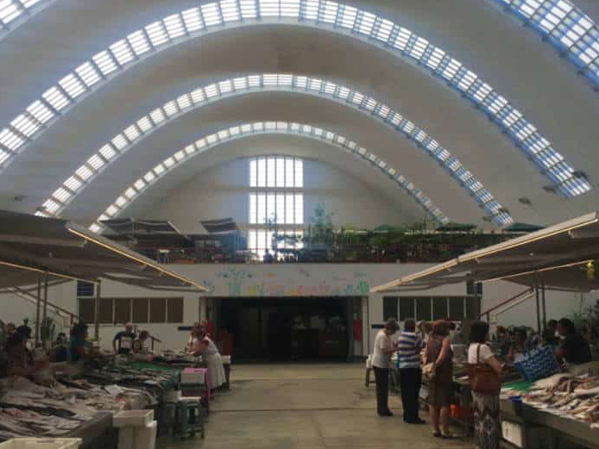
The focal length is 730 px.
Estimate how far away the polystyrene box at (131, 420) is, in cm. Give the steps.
Edges: (112, 420), (154, 416)
True size ~ 39.1 cm
Apparent size = sqrt((154 - 112)**2 + (420 - 416)**2) = 42 px
Distance from the camera = focal length * true size / apparent size = 730 * 39.1 / 42 = 679.6 cm
